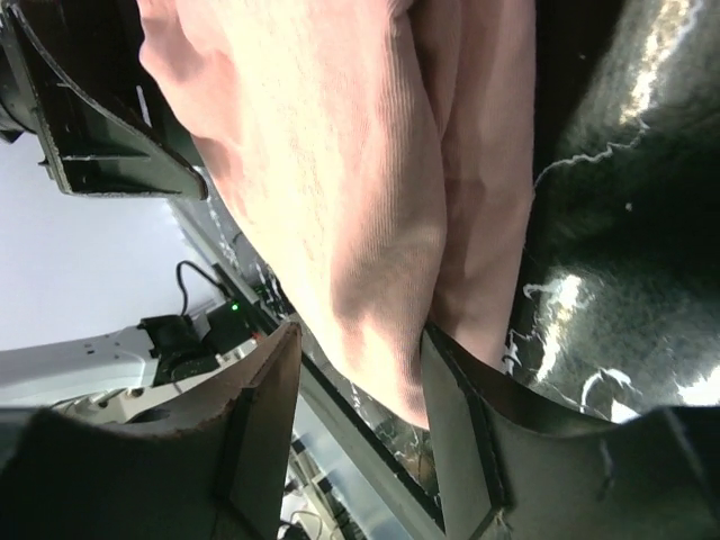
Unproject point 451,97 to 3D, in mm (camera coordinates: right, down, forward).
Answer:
(20, -41, 101)

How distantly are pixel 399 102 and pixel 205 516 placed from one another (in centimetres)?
8.0

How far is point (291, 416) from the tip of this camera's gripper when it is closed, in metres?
0.036

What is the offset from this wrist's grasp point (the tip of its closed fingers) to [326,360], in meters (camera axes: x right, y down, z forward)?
(-0.034, 0.063, 0.275)

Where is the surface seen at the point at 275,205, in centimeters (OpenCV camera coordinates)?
(-3.9, -3.1, 19.4)

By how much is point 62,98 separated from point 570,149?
0.863 feet

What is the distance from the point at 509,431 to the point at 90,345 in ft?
1.817

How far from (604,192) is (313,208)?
86 millimetres

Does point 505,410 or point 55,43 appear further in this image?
point 55,43

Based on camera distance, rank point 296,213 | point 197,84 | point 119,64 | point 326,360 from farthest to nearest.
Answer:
point 326,360, point 119,64, point 197,84, point 296,213

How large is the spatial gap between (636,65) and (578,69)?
0.012 meters

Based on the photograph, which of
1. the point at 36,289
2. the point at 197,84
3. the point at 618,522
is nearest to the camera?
the point at 618,522

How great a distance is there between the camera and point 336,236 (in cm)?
13.5

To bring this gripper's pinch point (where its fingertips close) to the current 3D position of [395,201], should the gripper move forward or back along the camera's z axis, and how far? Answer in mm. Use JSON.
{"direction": "back", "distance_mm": 43}

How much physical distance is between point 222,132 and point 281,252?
0.069 m

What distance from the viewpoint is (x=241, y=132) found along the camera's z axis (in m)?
0.204

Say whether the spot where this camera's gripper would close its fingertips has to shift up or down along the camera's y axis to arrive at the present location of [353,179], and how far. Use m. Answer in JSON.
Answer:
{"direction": "up", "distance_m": 0.044}

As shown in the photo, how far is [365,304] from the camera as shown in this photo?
145mm

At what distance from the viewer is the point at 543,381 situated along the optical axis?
0.529 feet

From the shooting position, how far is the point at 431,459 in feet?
1.016

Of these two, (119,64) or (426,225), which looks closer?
(426,225)

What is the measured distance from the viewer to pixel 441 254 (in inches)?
4.88

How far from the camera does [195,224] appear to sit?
662mm

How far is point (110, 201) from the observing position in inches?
29.14

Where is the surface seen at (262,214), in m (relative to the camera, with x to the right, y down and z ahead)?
(-0.052, -0.031, 0.225)

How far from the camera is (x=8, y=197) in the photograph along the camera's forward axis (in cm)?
64.6

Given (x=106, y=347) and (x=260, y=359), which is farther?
(x=106, y=347)
